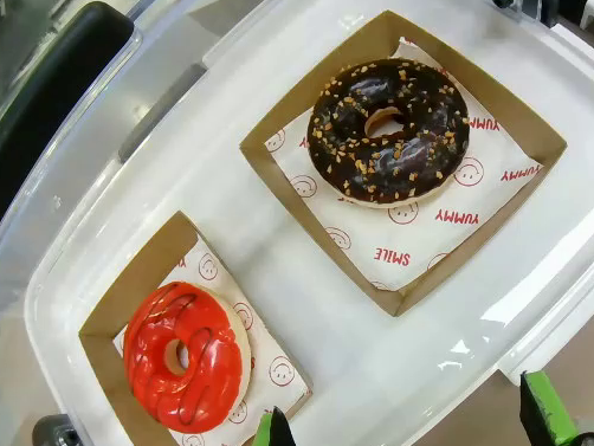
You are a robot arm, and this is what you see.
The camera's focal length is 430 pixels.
bigger irl out of the brown cardboard box located at (375, 41) and the chocolate donut located at (388, 170): the brown cardboard box
The red-glazed donut located at (191, 401) sits, compared with the brown cardboard box located at (375, 41), to the left in the photo.
To place the chocolate donut located at (388, 170) at the red-glazed donut located at (191, 401), the robot would have to move it horizontally to the left in the image.
To place the red-glazed donut located at (191, 401) at the white tray located at (388, 375), the robot would have to move it horizontally to the right in the image.
